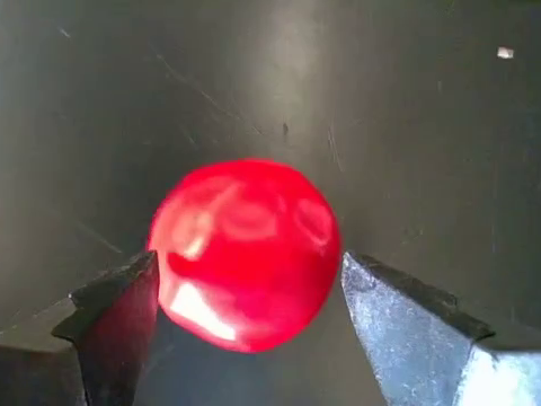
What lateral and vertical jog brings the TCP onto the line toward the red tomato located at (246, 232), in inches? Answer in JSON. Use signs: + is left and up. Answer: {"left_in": 0.1, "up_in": 0.5}
